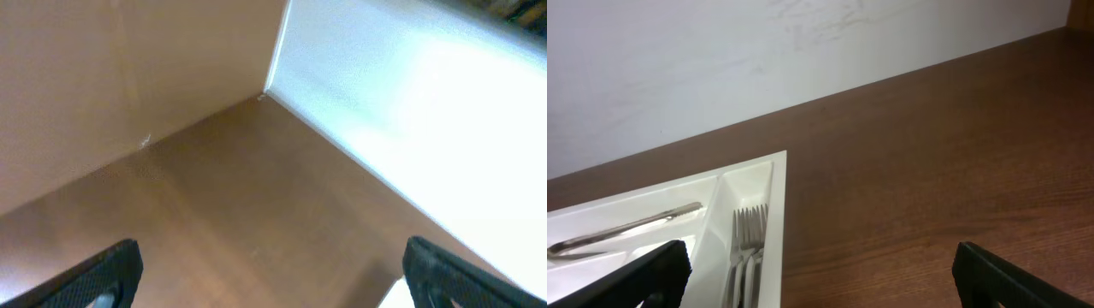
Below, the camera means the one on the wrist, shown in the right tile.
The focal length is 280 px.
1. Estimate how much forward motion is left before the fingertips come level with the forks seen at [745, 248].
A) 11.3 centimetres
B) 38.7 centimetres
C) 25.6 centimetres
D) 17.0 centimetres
D
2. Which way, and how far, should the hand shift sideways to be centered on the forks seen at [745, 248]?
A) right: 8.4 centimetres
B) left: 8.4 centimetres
B
